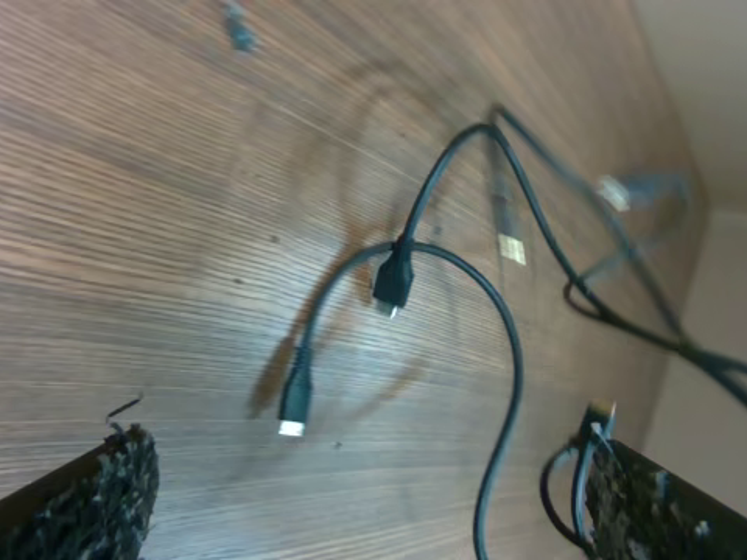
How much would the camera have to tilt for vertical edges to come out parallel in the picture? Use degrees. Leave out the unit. 43
